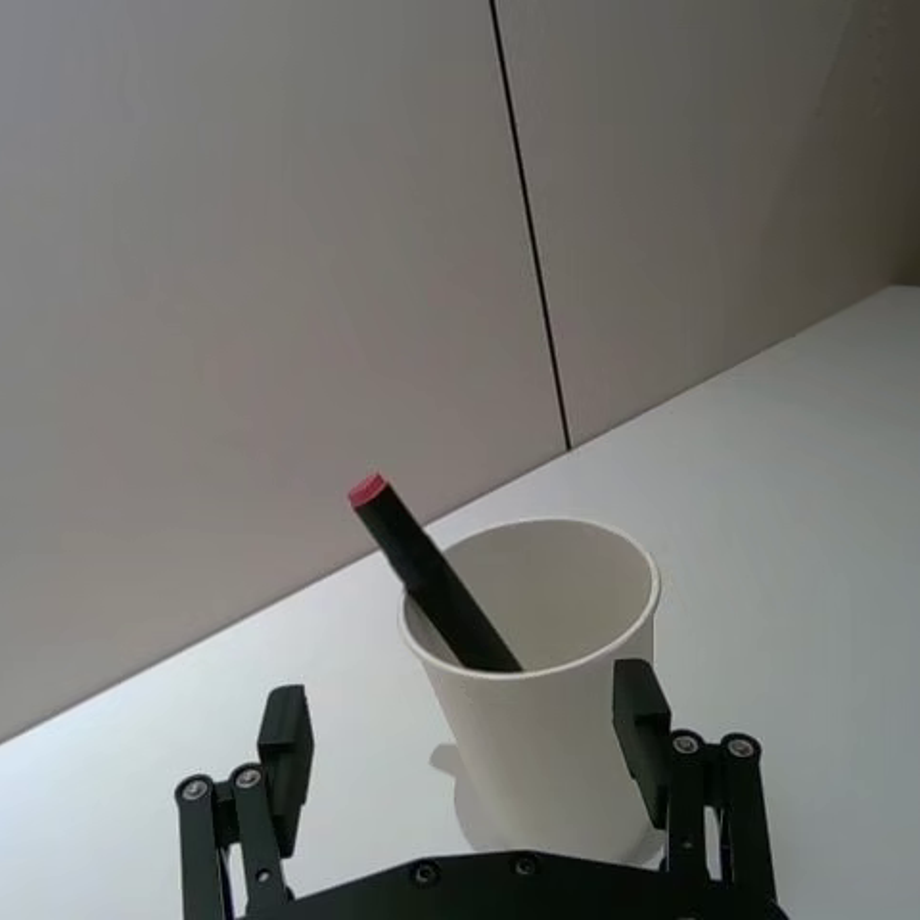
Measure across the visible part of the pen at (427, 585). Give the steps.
Actual size: about 1.7 cm
Edges: (409, 599), (450, 568)
Apparent size = sqrt((450 - 409)^2 + (599 - 568)^2) = 51 px
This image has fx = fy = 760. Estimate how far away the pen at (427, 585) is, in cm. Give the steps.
Distance from the camera = focal length * actual size / apparent size = 760 * 1.7 / 51 = 25.3 cm
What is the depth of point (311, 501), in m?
0.481
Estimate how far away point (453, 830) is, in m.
0.305
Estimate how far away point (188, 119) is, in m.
0.383
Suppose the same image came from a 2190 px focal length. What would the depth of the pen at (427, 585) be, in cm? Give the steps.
Distance from the camera = focal length * actual size / apparent size = 2190 * 1.7 / 51 = 73.0 cm
